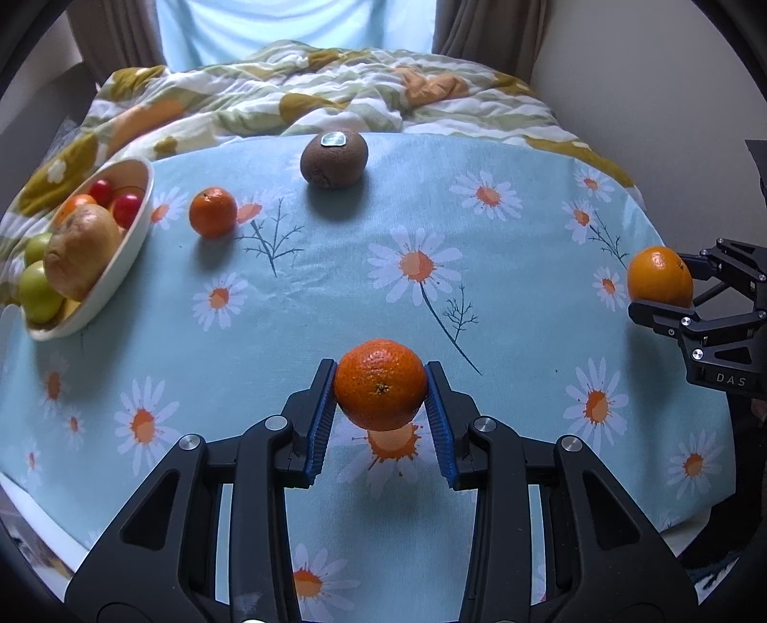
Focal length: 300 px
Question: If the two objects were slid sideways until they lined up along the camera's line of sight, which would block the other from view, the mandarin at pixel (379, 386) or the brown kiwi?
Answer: the mandarin

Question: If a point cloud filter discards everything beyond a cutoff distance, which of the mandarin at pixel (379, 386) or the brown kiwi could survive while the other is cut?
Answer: the mandarin

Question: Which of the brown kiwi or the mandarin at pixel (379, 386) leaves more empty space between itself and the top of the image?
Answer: the mandarin

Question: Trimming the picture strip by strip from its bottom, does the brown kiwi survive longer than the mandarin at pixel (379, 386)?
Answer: yes

